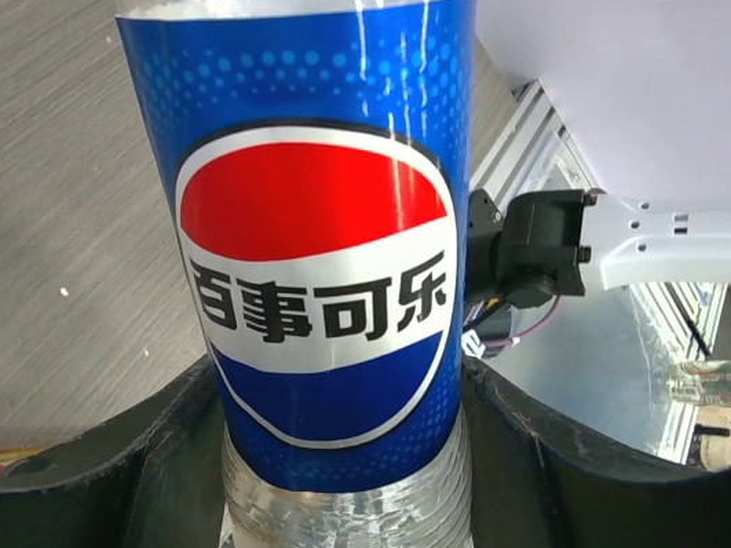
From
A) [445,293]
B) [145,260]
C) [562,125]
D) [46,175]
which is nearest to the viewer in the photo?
[445,293]

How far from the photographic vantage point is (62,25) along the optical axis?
0.345 meters

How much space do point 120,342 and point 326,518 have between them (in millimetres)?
284

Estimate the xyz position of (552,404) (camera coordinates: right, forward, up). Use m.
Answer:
(0.218, 0.625, -0.152)

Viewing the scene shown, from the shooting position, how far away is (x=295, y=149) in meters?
0.064

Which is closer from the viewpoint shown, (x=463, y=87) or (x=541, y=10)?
(x=463, y=87)

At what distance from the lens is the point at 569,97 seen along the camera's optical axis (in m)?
0.697

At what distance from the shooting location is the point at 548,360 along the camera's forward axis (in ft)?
2.072

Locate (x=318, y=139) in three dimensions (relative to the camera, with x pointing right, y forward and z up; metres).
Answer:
(-0.005, 0.063, 0.016)

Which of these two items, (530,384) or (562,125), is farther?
(562,125)

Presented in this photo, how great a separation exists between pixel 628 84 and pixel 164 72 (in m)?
0.700

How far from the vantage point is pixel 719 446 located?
2.511m

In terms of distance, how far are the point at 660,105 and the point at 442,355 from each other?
26.88 inches

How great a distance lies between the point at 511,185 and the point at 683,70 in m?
0.221

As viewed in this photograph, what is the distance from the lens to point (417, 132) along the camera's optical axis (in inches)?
2.65

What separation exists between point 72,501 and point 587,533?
0.062 m

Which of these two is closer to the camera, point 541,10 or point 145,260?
point 145,260

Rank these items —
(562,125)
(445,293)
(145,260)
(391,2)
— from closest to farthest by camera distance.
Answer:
(391,2), (445,293), (145,260), (562,125)

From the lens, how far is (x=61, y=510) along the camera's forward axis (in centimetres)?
5.9

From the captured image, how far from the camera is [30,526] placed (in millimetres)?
54

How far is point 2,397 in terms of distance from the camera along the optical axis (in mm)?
295

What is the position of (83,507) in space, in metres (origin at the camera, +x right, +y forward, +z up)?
(-0.035, 0.064, -0.029)

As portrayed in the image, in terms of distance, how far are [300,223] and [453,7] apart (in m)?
0.031
